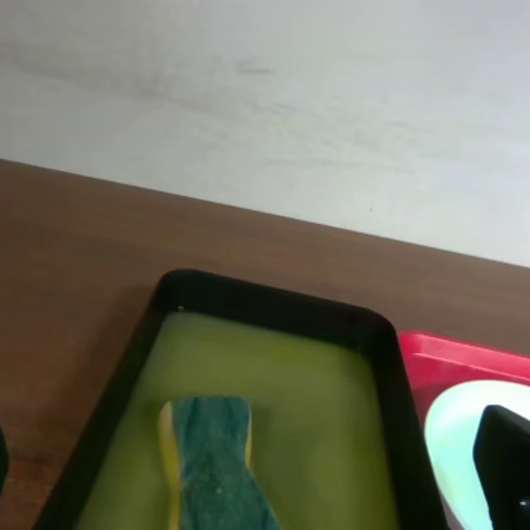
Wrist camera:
### Could you work out how far sideways the hand must move to line up with the sponge @ (x=214, y=464) in centimetres? Return JSON. Use signs: + is left.
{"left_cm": 1.7}

